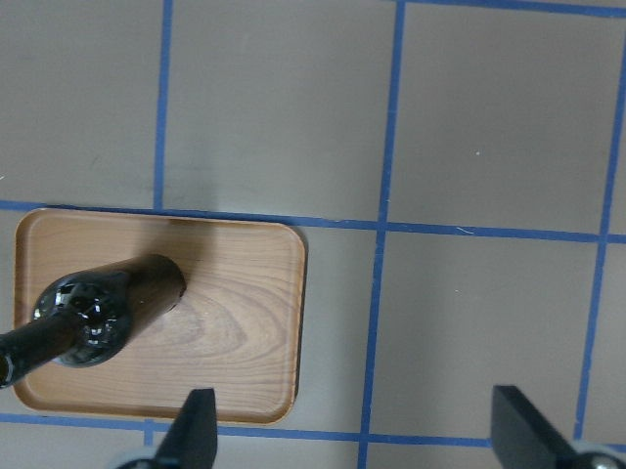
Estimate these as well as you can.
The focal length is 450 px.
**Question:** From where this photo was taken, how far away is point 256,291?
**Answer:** Around 498 millimeters.

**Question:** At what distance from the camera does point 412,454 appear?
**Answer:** Around 515 millimeters.

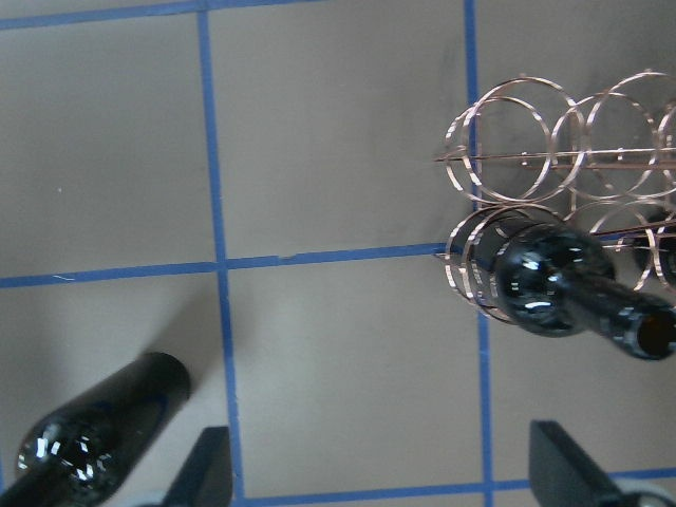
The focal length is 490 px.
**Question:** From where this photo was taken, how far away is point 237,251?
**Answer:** Around 463 millimeters.

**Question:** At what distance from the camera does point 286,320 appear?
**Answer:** Around 468 millimeters.

